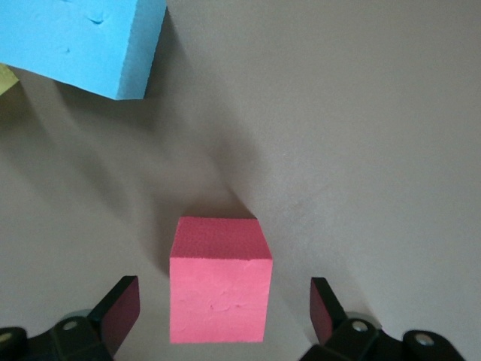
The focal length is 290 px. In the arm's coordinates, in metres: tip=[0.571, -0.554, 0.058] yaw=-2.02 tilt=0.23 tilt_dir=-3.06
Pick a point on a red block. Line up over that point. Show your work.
Red block: at (219, 289)
Spot straight below the gripper: (224, 293)
Error right in the image ≈ -0.003 m
Error up in the image ≈ 0.008 m
Image right, in the arm's axes = (cos(yaw), sin(yaw)) = (cos(-2.02), sin(-2.02)) = (-0.434, -0.901)
Image up, in the arm's axes = (-sin(yaw), cos(yaw)) = (0.901, -0.434)
Move = error right · image right + error up · image up = -0.003 · (-0.434, -0.901) + 0.008 · (0.901, -0.434) = (0.009, -0.001) m
New position = tip + move = (0.571, -0.554) + (0.009, -0.001) = (0.580, -0.555) m
Distance to move = √(0.009² + (-0.001)²) = 0.009 m
Lined up before the move (within 0.02 m)? 0.009 < 0.02, so yes
